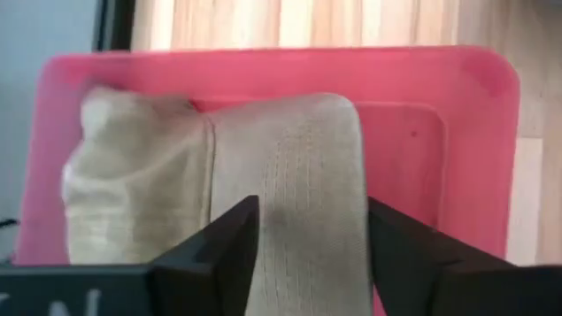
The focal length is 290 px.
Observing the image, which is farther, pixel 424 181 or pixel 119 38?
pixel 119 38

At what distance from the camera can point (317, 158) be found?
104mm

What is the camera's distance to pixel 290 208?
106 millimetres

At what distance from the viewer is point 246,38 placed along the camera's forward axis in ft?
0.710

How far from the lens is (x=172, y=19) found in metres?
0.237

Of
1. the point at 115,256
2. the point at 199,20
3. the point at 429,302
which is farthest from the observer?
the point at 199,20

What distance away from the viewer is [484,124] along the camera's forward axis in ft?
0.542

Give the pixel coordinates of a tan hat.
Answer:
(228, 202)

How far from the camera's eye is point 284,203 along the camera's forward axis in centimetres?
10.8

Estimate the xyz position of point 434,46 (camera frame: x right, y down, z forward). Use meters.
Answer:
(0.097, -0.070, 0.179)

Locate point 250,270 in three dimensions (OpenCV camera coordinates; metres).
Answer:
(-0.010, 0.035, 0.089)

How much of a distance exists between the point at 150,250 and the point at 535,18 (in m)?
0.250

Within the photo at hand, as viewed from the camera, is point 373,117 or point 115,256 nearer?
point 115,256

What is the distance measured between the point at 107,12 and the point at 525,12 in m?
0.299

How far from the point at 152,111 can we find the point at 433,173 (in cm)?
17.0

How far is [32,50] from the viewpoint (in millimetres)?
277

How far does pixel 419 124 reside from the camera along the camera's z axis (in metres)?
0.177

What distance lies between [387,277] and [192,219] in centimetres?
10.0
